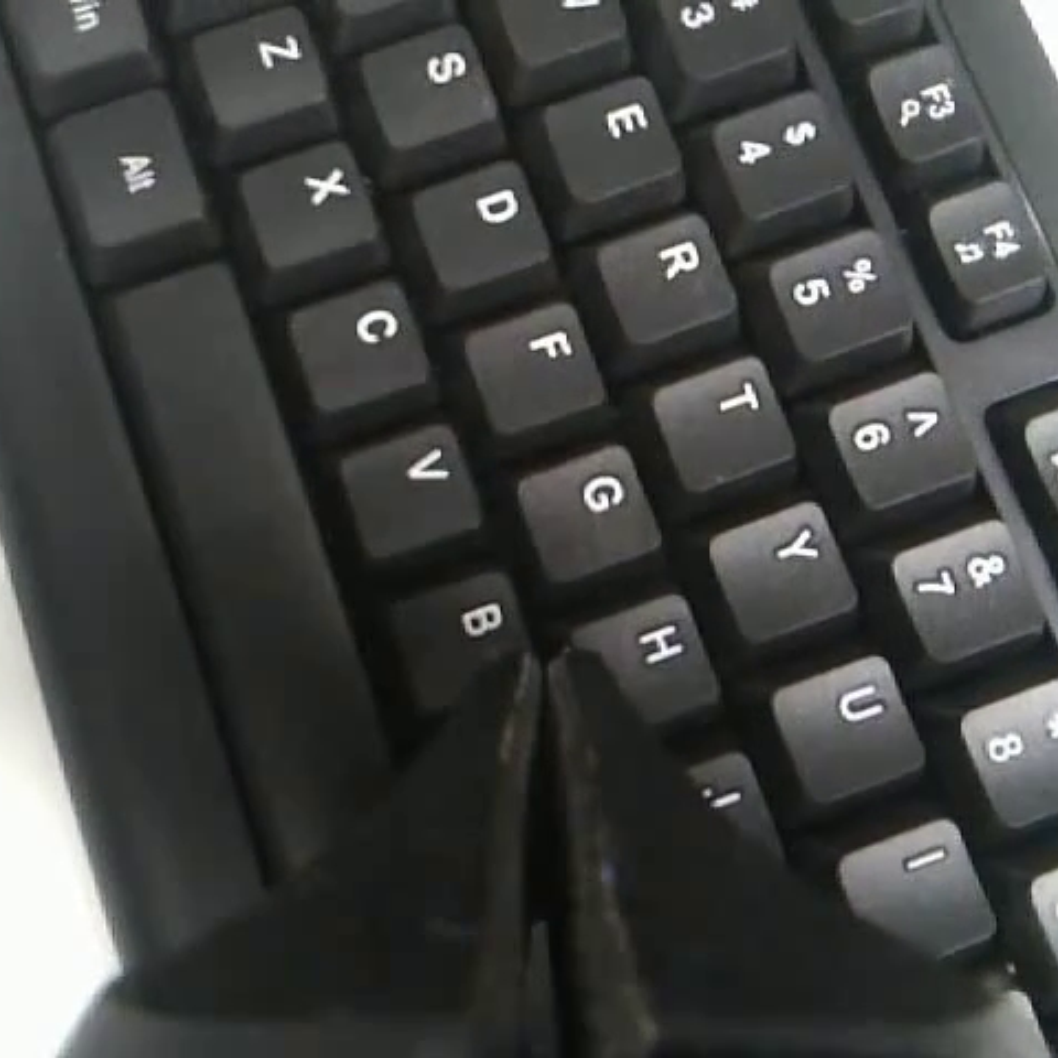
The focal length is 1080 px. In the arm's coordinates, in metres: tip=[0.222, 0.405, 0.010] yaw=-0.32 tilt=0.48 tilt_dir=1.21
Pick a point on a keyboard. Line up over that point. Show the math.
Keyboard: at (719, 347)
Where the gripper would land: (542, 785)
Offset right in the picture ≈ 0.022 m
Offset up in the picture ≈ 0.052 m
Picture right, in the arm's axes = (cos(yaw), sin(yaw)) = (cos(-0.32), sin(-0.32)) = (0.949, -0.315)
Picture up, in the arm's axes = (-sin(yaw), cos(yaw)) = (0.315, 0.949)
Move = offset right * picture right + offset up * picture up = 0.022 * (0.949, -0.315) + 0.052 * (0.315, 0.949) = (0.037, 0.042) m
New position = tip + move = (0.222, 0.405) + (0.037, 0.042) = (0.259, 0.447) m
Length of the move = sqrt(0.037^2 + 0.042^2) = 0.056 m
Lined up before moving (within 0.02 m)? 0.056 >= 0.02, so no
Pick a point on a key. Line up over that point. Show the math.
Key: at (131, 197)
Where the gripper would land: (542, 785)
Offset right in the picture ≈ -0.050 m
Offset up in the picture ≈ 0.070 m
Picture right, in the arm's axes = (cos(yaw), sin(yaw)) = (cos(-0.32), sin(-0.32)) = (0.949, -0.315)
Picture up, in the arm's axes = (-sin(yaw), cos(yaw)) = (0.315, 0.949)
Move = offset right * picture right + offset up * picture up = -0.050 * (0.949, -0.315) + 0.070 * (0.315, 0.949) = (-0.025, 0.082) m
New position = tip + move = (0.222, 0.405) + (-0.025, 0.082) = (0.197, 0.487) m
Length of the move = sqrt((-0.025)^2 + 0.082^2) = 0.086 m
Lined up before moving (within 0.02 m)? 0.086 >= 0.02, so no
